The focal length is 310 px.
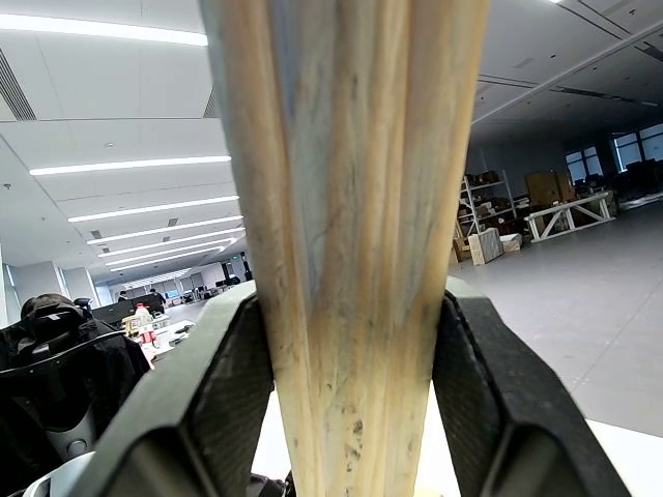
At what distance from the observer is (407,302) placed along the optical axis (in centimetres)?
7.2

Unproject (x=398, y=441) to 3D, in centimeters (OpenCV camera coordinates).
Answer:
(1.7, 5.1, 9.1)

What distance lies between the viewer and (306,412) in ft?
0.282

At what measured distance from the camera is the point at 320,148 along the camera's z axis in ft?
0.201

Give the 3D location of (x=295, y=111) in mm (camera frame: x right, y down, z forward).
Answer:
(-9, -29, 59)

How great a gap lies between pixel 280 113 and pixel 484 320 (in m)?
0.059

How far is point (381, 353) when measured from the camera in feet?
0.254

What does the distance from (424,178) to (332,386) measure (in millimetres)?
56

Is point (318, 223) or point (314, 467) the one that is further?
point (314, 467)

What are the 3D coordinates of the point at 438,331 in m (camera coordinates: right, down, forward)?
(0.024, 0.017, 0.077)

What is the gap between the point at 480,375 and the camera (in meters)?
0.057

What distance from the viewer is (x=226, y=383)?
0.201ft

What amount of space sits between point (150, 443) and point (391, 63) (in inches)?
2.97

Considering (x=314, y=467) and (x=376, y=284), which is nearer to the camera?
(x=376, y=284)

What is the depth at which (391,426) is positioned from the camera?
88 mm

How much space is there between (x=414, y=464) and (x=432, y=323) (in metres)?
0.054

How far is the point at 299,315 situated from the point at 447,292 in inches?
1.43

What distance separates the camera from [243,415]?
6.8cm

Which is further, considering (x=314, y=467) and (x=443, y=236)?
(x=314, y=467)

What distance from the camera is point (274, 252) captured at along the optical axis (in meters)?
0.068
